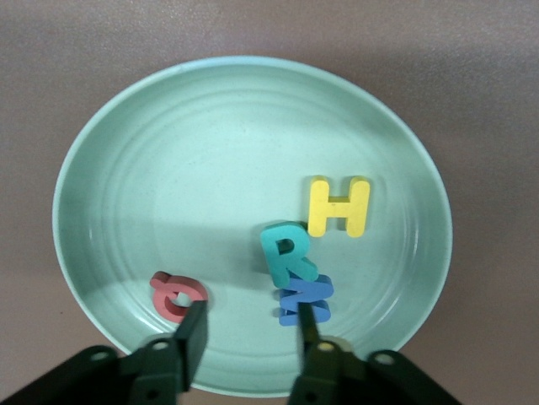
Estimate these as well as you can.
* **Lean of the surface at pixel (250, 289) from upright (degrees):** 89 degrees
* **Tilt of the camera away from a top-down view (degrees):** 25 degrees
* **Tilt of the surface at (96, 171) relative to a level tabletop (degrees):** 52 degrees
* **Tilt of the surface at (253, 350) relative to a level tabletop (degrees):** 25 degrees
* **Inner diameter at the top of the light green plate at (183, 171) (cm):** 19 cm
